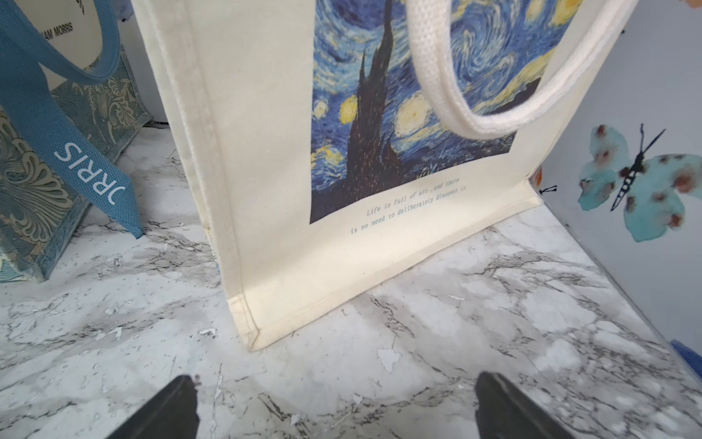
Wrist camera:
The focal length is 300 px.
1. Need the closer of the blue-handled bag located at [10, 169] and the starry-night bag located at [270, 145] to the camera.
The starry-night bag.
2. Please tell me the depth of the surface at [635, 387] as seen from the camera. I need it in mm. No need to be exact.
~217 mm.
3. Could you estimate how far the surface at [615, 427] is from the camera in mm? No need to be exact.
~195 mm.
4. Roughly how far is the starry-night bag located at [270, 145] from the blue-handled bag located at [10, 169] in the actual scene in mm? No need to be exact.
~240 mm.
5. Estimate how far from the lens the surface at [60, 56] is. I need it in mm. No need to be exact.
~213 mm.
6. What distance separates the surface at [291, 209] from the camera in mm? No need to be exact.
~178 mm.
